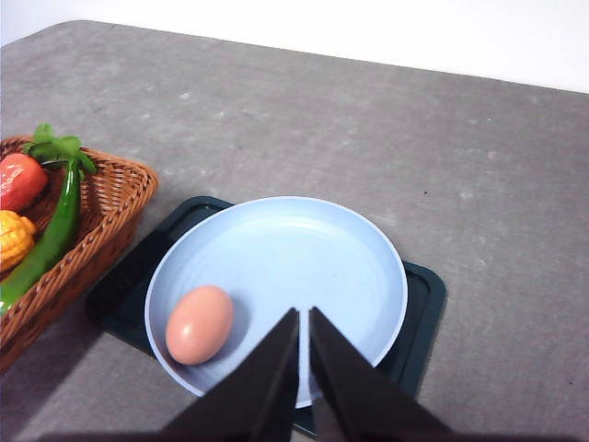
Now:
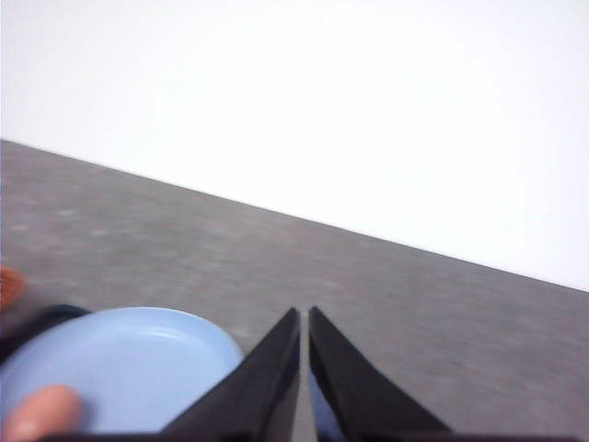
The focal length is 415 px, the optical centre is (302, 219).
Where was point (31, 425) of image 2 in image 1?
[188, 334]
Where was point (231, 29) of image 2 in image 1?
out of view
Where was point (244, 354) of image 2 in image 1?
[395, 245]
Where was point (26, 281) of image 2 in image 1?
[160, 173]
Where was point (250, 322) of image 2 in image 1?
[398, 208]
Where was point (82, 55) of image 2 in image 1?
out of view
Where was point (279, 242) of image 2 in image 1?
[420, 107]
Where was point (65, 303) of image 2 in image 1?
[201, 194]
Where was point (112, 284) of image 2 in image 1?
[243, 171]
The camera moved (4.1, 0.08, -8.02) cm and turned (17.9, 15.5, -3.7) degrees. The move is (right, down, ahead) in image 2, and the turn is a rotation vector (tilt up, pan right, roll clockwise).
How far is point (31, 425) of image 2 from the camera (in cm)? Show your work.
Match in image 1: (188, 334)
Lens distortion: small
Corrected for the turn = (188, 334) rotated by (-17.9, -15.5, 3.7) degrees = (6, 508)
Shift in y = 508 − 425 = 83 px
Pixels from centre = 508 − 219 = 289 px
Depth = (focal length × move down − pixels from centre × move ahead) / shift = (415 × 0.08 − 289 × (-8.02)) / 83 = (33.2 − (-2317.78)) / 83 = 2350.98 / 83 = 28.3 cm
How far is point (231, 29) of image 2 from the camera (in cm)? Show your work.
Match in image 1: out of view, so can't triangulate
Depth ≈ 66.8 cm
